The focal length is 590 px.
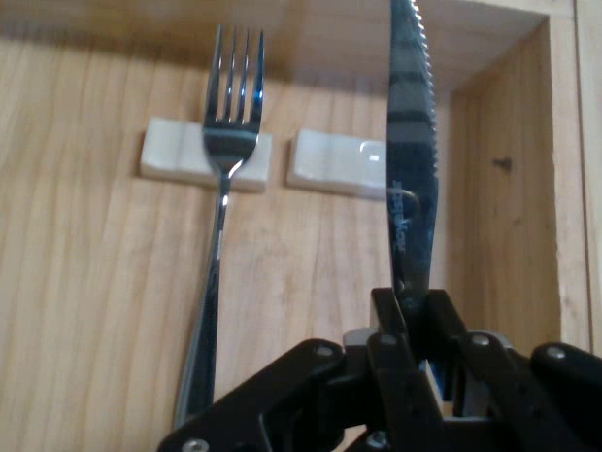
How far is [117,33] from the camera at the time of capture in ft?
1.19

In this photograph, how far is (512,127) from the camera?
0.34 m

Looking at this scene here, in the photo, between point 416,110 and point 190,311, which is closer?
point 416,110

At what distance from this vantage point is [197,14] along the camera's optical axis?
33.8 cm

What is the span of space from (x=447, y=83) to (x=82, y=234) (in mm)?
243

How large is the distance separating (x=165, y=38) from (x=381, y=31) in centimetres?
13.1

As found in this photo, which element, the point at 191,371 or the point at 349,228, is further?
the point at 349,228

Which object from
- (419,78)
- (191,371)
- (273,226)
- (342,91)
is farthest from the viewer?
(342,91)

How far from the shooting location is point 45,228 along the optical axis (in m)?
0.33

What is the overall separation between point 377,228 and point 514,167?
0.09 m

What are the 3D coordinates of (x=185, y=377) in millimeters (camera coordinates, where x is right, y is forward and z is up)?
(-62, 317, -81)

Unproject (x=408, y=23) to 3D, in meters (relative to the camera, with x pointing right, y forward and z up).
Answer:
(0.032, 0.177, 0.061)

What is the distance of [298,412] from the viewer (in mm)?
124

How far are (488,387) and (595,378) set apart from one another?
0.097 ft

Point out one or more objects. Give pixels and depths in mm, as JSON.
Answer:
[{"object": "fork", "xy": [225, 188], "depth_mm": 332}, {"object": "steel knife", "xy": [413, 140], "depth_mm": 178}]

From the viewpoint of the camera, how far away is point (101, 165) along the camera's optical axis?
34.4 cm

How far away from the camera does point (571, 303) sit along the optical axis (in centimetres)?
27.0

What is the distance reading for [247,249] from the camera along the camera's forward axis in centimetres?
34.3
